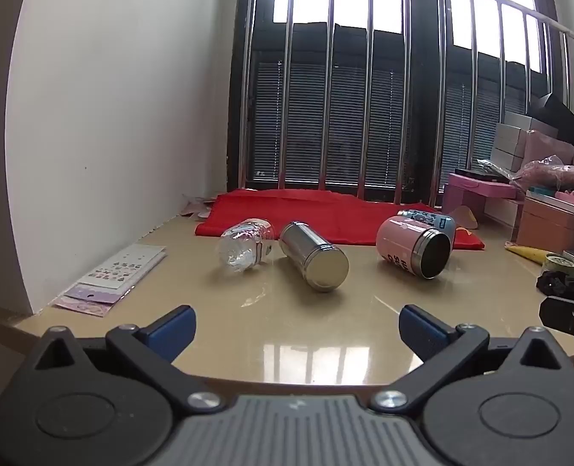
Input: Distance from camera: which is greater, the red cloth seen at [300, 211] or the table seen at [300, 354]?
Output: the red cloth
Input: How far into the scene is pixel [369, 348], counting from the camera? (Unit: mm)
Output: The depth is 309 mm.
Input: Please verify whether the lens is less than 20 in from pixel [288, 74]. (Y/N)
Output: N.
